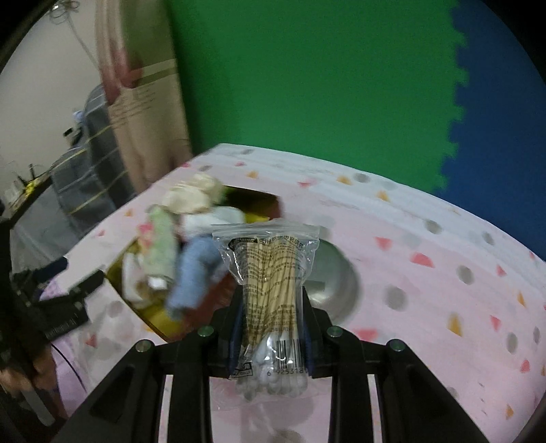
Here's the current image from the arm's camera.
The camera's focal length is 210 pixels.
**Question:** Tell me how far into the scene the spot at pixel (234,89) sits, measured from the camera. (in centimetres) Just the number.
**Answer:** 47.2

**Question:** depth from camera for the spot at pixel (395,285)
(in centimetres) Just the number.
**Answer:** 22.0

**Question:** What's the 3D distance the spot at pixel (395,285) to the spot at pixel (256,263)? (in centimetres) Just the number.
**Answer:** 19.7

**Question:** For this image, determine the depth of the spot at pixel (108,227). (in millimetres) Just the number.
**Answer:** 395

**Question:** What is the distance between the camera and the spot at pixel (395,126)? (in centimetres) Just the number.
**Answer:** 30.2

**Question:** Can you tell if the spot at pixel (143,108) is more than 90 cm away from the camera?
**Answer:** nope

